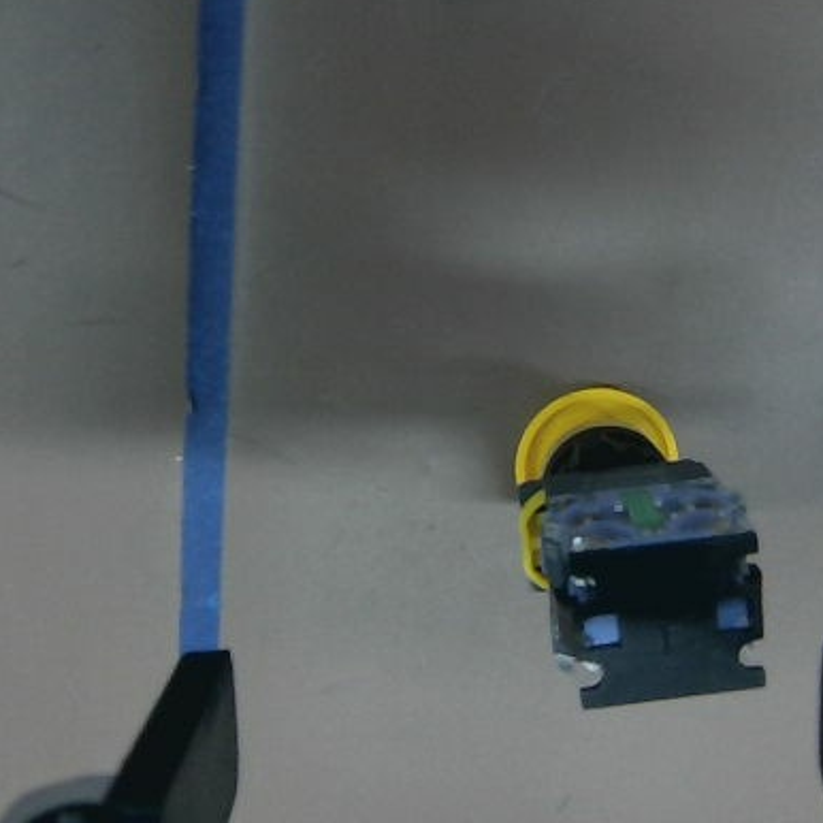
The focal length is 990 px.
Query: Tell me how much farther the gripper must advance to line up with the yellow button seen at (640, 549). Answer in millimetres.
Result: 11
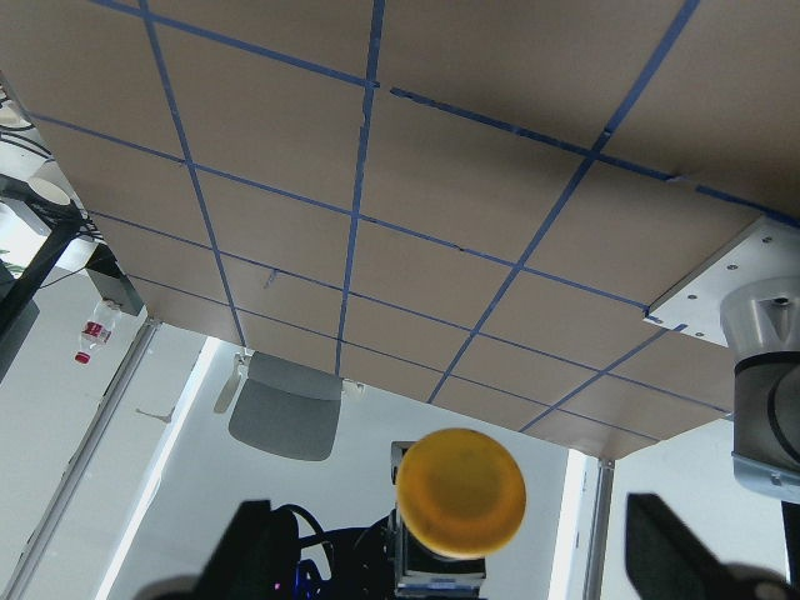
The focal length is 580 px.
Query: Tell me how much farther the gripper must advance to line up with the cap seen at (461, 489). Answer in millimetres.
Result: 22
